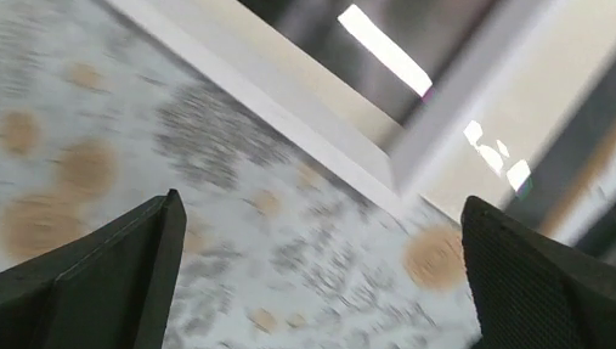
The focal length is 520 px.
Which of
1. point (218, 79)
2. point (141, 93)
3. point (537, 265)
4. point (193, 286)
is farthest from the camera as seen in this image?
point (193, 286)

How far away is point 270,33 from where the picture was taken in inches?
10.83

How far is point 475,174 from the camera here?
0.30 metres

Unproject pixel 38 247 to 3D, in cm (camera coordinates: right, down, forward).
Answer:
(-14.5, 3.9, 28.9)

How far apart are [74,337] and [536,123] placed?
27.4 cm

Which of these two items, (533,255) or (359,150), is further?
(359,150)

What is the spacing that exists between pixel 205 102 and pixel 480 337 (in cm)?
21.4

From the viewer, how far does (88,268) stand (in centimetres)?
9.4

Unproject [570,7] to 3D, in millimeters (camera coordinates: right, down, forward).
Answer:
(150, -95, 285)

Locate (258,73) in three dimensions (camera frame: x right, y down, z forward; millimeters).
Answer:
(-25, -51, 262)

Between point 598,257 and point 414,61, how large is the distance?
167 mm

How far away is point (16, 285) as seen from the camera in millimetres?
85

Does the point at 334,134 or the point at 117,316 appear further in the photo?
the point at 334,134

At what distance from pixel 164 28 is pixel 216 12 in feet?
0.09

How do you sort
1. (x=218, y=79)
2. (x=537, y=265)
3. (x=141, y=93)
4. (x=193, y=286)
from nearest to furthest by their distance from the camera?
(x=537, y=265), (x=218, y=79), (x=141, y=93), (x=193, y=286)

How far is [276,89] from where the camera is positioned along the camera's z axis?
26.2cm

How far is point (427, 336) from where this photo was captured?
317 millimetres

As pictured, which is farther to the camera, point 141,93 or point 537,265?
point 141,93

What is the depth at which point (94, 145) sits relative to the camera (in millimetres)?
280

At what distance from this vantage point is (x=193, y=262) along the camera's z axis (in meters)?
0.30

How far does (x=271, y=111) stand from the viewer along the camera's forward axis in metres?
0.25

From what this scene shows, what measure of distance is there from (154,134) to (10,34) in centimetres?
8.8

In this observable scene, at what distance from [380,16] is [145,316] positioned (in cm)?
21.1
